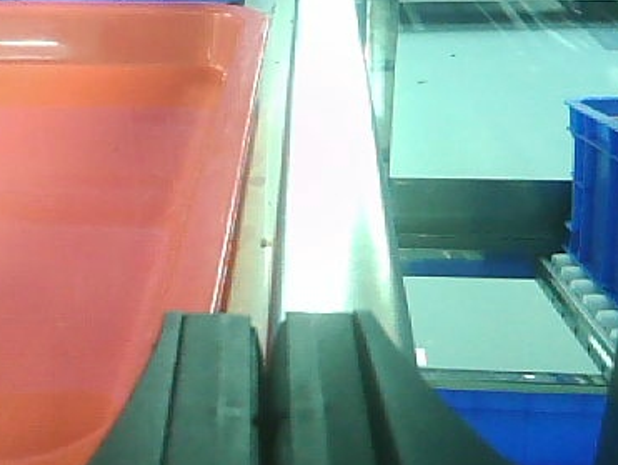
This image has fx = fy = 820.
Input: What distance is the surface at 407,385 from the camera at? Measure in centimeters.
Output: Approx. 9.5 centimeters
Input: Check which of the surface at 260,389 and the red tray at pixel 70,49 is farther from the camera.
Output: The red tray at pixel 70,49
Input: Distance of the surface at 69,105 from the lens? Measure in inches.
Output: Approx. 15.1 inches
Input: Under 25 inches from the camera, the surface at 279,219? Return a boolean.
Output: True
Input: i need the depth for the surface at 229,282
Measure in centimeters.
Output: Approx. 24.7 centimeters
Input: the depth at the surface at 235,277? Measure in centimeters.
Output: Approx. 26.1 centimeters
